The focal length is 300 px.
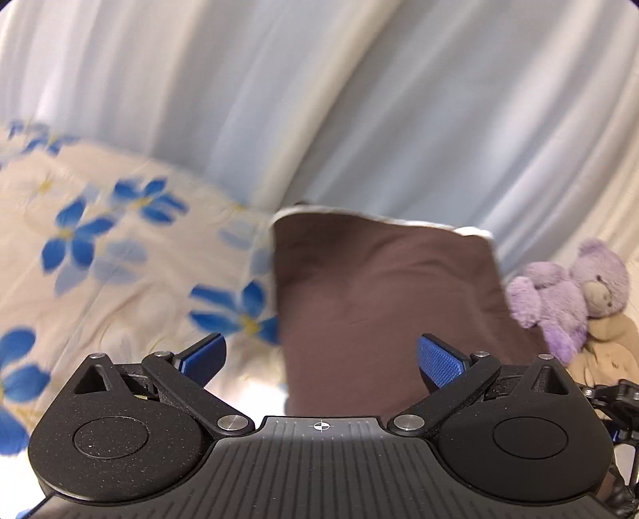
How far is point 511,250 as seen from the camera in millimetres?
629

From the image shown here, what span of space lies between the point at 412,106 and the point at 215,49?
336 mm

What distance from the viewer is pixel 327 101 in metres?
0.393

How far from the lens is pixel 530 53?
1.131ft

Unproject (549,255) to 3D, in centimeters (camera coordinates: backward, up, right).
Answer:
(-65.0, 2.5, 63.8)

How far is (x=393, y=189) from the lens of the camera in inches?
21.31

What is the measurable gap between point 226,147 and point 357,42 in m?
0.275

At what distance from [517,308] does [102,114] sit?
0.864m

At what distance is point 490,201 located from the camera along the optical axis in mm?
551

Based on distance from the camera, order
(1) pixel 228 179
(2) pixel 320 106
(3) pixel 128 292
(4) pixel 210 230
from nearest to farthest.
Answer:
(3) pixel 128 292, (4) pixel 210 230, (2) pixel 320 106, (1) pixel 228 179

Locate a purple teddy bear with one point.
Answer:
(567, 287)

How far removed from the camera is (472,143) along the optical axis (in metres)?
0.478

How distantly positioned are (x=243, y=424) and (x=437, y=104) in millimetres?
535

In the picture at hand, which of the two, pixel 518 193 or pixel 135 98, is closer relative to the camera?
pixel 135 98

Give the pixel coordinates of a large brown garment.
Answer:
(383, 287)

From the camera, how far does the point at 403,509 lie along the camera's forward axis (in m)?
0.036

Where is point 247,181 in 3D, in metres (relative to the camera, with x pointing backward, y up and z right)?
(-0.502, 0.146, -0.130)

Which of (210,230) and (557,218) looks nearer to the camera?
(210,230)

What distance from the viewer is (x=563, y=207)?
0.547 metres
